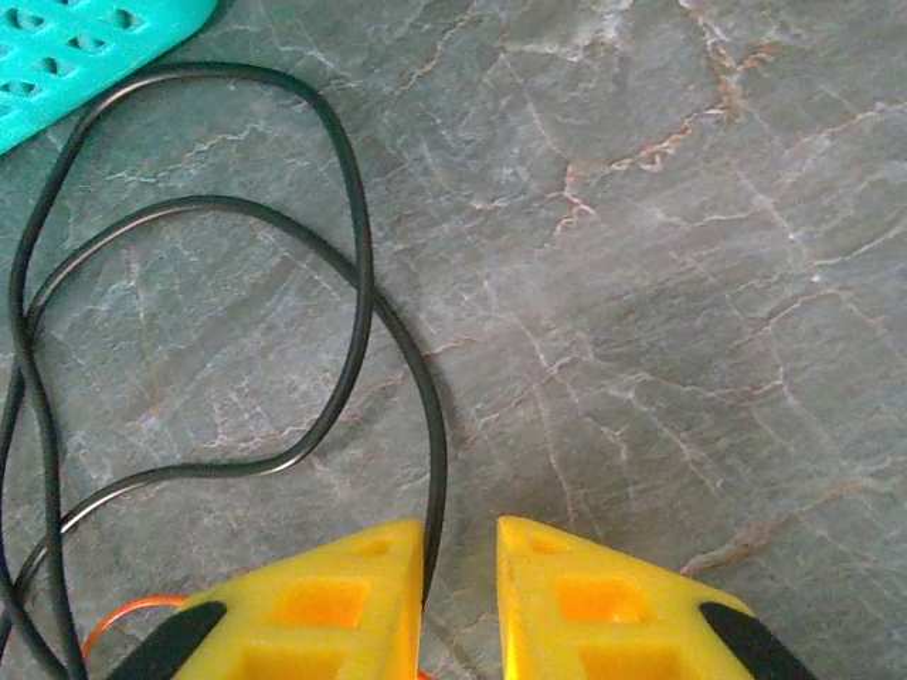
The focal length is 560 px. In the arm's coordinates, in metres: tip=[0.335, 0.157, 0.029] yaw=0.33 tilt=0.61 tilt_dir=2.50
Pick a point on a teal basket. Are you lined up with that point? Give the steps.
Teal basket: pixel (67, 50)
Spot straight below the gripper: (486, 522)
Offset right in the picture ≈ -0.083 m
Offset up in the picture ≈ 0.096 m
Picture right, in the arm's axes = (cos(yaw), sin(yaw)) = (cos(0.33), sin(0.33)) = (0.946, 0.324)
Picture up, in the arm's axes = (-sin(yaw), cos(yaw)) = (-0.324, 0.946)
Move = offset right * picture right + offset up * picture up = -0.083 * (0.946, 0.324) + 0.096 * (-0.324, 0.946) = (-0.110, 0.064) m
Target = tip + move = (0.335, 0.157) + (-0.110, 0.064) = (0.225, 0.221) m
Distance to move = sqrt((-0.110)^2 + 0.064^2) = 0.127 m
Lined up (within 0.02 m)? 0.127 >= 0.02, so no
